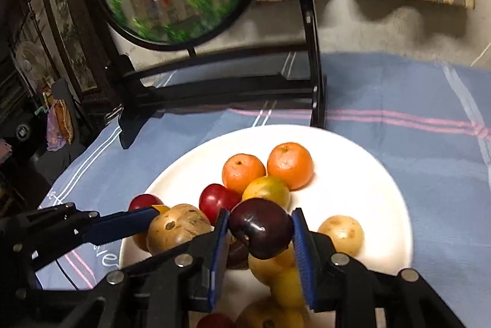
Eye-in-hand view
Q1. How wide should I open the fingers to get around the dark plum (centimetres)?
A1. roughly 3.2 cm

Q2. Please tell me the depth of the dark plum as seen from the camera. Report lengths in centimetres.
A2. roughly 10.6 cm

